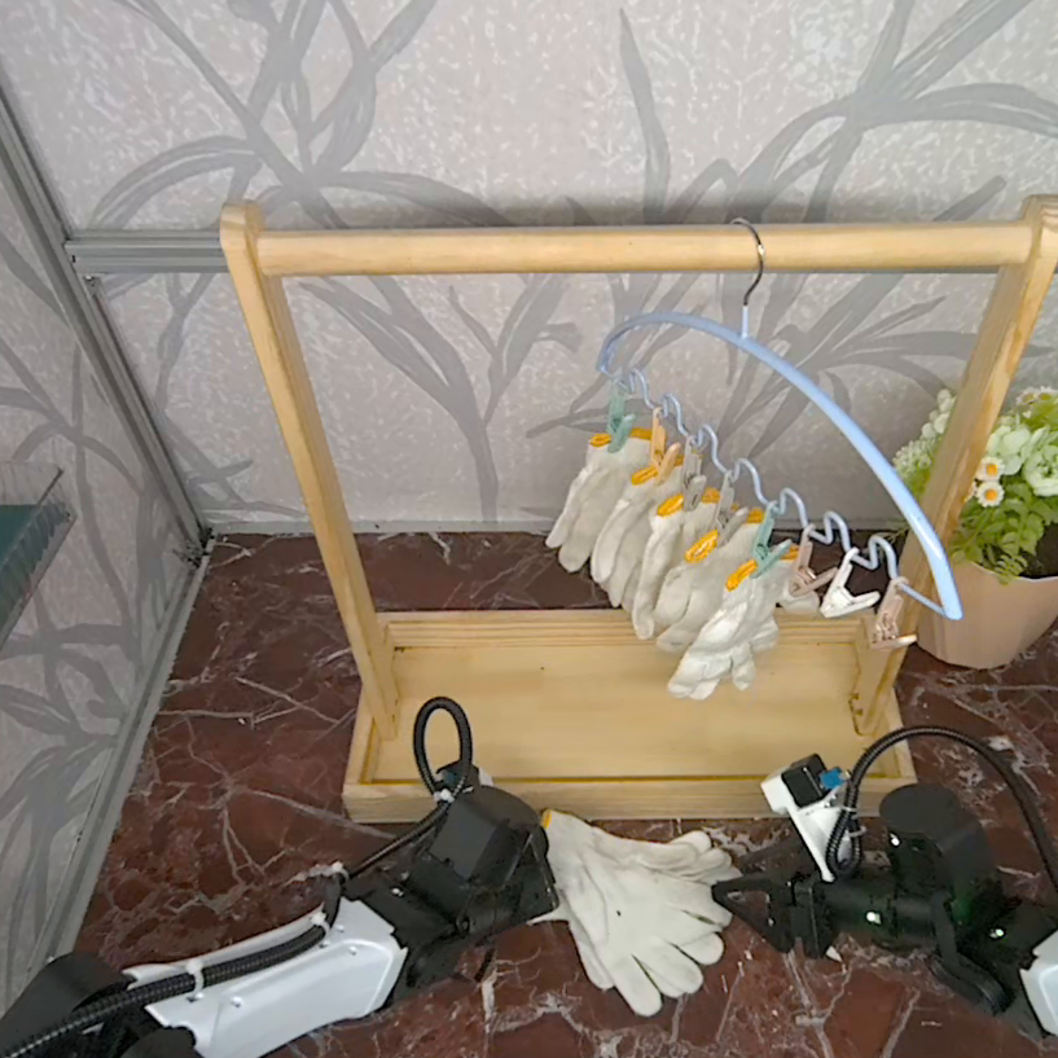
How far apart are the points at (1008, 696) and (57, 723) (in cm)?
102.5
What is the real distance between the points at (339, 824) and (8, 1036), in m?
0.522
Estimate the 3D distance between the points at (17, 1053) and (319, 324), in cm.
80.7
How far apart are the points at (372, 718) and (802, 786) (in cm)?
46.8
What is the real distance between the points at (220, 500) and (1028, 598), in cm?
97.8
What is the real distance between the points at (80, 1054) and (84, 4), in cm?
82.5
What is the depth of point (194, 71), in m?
0.844
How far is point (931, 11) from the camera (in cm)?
81.8
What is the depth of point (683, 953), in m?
0.874
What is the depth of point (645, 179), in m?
0.931
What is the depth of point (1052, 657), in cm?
110.3
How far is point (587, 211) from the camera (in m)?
0.949
